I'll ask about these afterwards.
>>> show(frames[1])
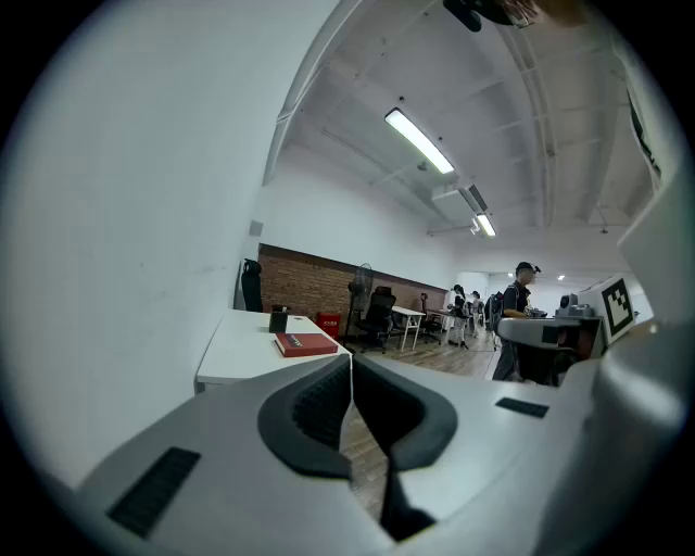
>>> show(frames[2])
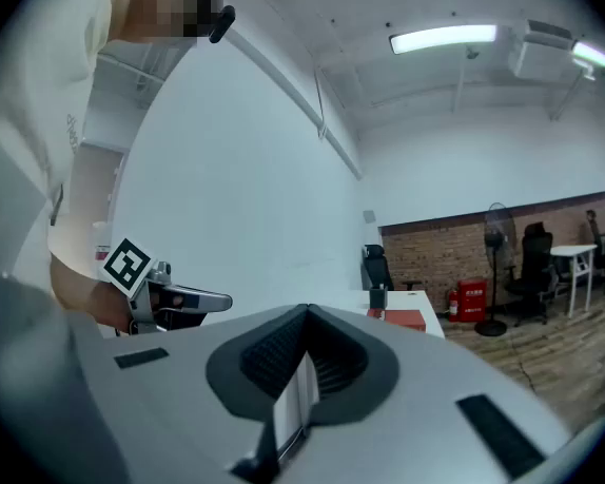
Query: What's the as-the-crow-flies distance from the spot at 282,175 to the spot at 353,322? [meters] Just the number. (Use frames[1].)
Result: 2.57
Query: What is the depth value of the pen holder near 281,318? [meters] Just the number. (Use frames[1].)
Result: 0.78
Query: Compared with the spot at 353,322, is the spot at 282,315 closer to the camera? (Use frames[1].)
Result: yes
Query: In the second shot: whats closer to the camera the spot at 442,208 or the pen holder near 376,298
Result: pen holder near 376,298
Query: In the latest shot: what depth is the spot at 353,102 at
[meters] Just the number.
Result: 1.78
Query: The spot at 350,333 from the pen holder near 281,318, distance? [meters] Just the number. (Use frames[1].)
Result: 2.36
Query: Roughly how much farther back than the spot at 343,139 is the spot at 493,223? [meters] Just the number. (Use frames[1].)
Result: 1.27
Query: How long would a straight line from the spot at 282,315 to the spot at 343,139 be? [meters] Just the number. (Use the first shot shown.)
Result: 2.61
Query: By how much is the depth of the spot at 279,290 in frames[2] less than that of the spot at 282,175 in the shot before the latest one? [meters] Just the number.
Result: 1.40
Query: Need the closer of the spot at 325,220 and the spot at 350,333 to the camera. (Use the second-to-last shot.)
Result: spot at 325,220
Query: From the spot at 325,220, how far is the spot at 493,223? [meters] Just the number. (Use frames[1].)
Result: 4.25
